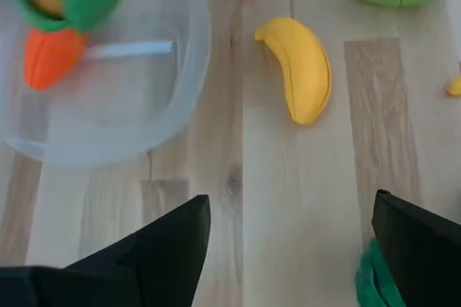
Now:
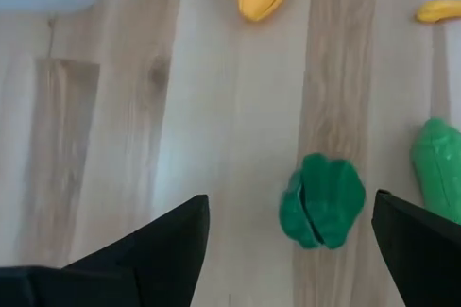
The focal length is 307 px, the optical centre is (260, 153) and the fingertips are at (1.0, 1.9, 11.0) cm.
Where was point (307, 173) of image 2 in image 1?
[376, 258]
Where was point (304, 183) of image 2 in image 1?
[375, 268]
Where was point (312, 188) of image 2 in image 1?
[383, 272]
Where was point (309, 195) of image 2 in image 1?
[382, 280]
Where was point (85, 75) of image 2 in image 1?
[178, 189]
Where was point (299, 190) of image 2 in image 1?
[372, 275]
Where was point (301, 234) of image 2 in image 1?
out of view
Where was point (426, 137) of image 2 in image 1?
out of view
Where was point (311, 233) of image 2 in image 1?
out of view
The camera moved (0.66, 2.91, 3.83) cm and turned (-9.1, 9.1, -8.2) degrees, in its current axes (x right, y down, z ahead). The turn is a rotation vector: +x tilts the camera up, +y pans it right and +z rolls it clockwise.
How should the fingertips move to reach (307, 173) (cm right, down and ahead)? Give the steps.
In image 1: (376, 258)
Lens distortion: small
With the camera's turn undone = (376, 258) rotated by (9.1, -9.1, 8.2) degrees = (308, 214)
Disparity in y = 214 - 173 = 41 px
Pixels from centre = 214 - 153 = 61 px
Depth = (focal length × move down - pixels from centre × move ahead) / disparity = (307 × 2.91 - 61 × 3.83) / 41 = (893.37 - 233.63) / 41 = 659.74 / 41 = 16.1 cm
Right of the camera = (x - centre x) × depth / focal length = (307 - 260) × 16.1 / 307 = 2.5 cm
Down from the camera = (y - centre y) × depth / focal length = (173 - 153) × 16.1 / 307 = 1.0 cm
Offset = (right, down, depth) - fingertips = (2.5, 1.0, 16.1) - (1.0, 1.9, 11.0) = (1.5, -0.9, 5.1) cm
Between the fingers? no
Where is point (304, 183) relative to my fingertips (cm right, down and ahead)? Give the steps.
In image 1: (375, 268)
Lens distortion: small
With the camera's turn undone = (375, 268) rotated by (9.1, -9.1, 8.2) degrees = (306, 222)
Disparity in y = 222 - 183 = 39 px
Pixels from centre = 222 - 153 = 69 px
Depth = (focal length × move down - pixels from centre × move ahead) / disparity = (307 × 2.91 - 69 × 3.83) / 39 = (893.37 - 264.27) / 39 = 629.1 / 39 = 16.1 cm
Right of the camera = (x - centre x) × depth / focal length = (304 - 260) × 16.1 / 307 = 2.3 cm
Down from the camera = (y - centre y) × depth / focal length = (183 - 153) × 16.1 / 307 = 1.6 cm
Offset = (right, down, depth) - fingertips = (2.3, 1.6, 16.1) - (1.0, 1.9, 11.0) = (1.3, -0.3, 5.1) cm
Between the fingers? no
